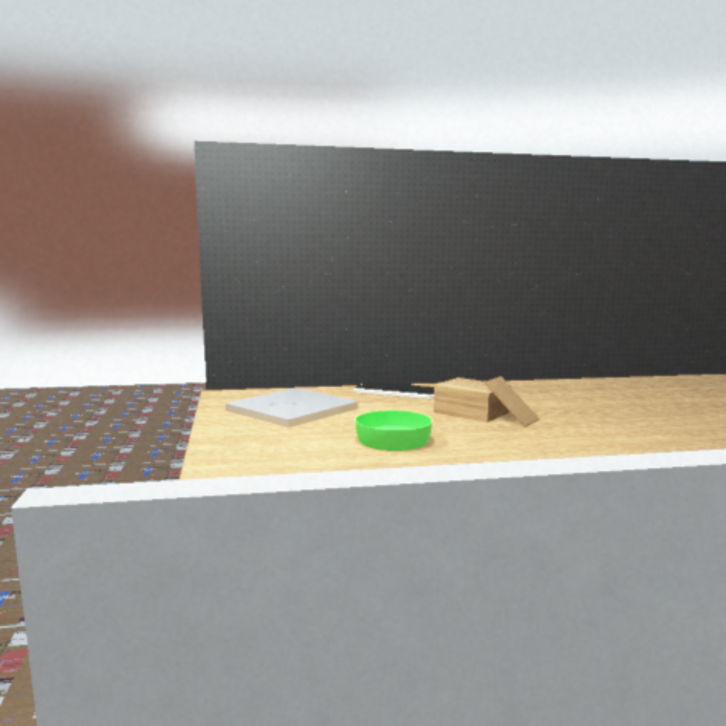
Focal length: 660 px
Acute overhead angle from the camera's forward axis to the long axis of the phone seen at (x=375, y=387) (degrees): 69
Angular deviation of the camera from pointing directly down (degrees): 80
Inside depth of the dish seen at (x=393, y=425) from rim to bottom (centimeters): 2
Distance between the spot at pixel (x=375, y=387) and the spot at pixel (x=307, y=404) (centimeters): 19
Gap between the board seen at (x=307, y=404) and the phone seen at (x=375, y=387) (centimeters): 9
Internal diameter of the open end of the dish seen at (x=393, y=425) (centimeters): 11
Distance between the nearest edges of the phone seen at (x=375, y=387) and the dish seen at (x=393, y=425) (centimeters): 21
